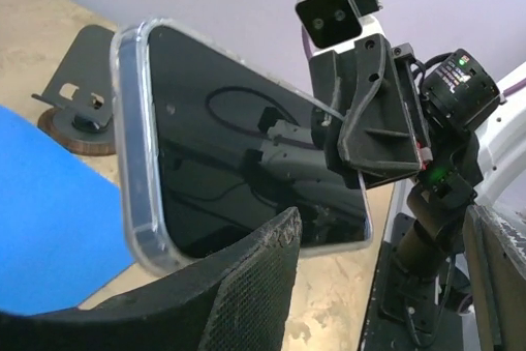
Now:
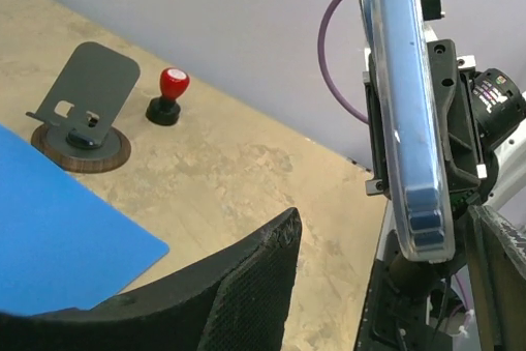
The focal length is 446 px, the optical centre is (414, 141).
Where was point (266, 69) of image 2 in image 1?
[269, 58]
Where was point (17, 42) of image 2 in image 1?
[22, 33]
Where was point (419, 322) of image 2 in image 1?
[427, 301]
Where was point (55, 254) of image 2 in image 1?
[61, 231]
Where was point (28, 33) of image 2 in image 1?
[33, 25]
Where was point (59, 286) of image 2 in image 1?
[66, 262]
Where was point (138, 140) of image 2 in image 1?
hidden
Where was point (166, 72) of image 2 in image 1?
hidden
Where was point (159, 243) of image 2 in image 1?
hidden
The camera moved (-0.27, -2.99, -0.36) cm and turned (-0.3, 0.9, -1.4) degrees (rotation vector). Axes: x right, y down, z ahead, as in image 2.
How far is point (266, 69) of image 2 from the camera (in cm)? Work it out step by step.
Same point in image 1: (269, 58)
Lens distortion: small
Without the rotation = (269, 58) rotated by (0.3, -0.9, 1.4) degrees = (263, 52)
Shift in y = 52 - 69 = -17 px
Pixels from centre = 52 - 141 = -89 px
Depth = (focal length × move down - pixels from centre × move ahead) / shift = (446 × (-2.99) - (-89) × (-0.36)) / (-17) = (-1333.54 - 32.04) / (-17) = -1365.58 / (-17) = 80.3 cm
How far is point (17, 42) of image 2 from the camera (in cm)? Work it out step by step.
Same point in image 1: (22, 33)
Lens distortion: too large to triangulate
Depth by eye ≈ 59.0 cm
